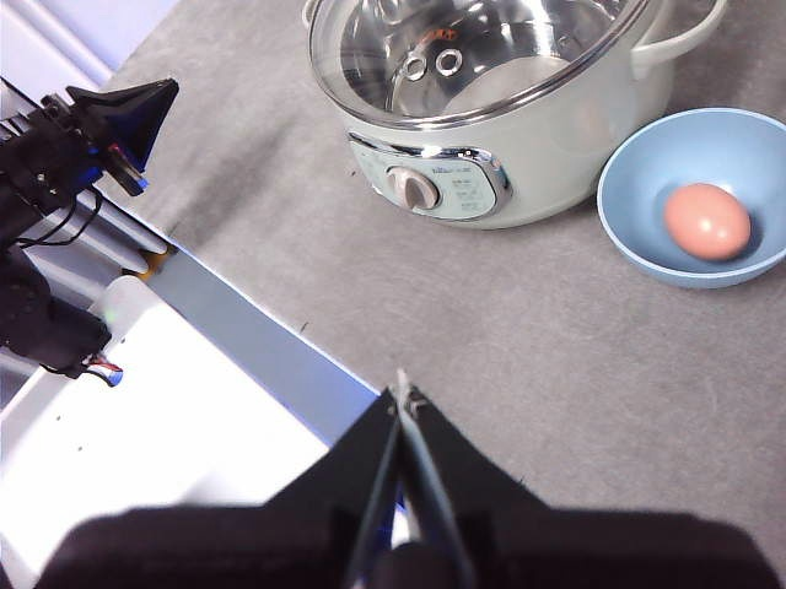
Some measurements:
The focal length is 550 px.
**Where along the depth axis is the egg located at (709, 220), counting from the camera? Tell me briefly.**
From the lens, the egg located at (709, 220) is about 34.1 centimeters away.

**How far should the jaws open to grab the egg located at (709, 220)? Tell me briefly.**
A grasp on the egg located at (709, 220) requires a jaw opening of about 5.8 centimeters.

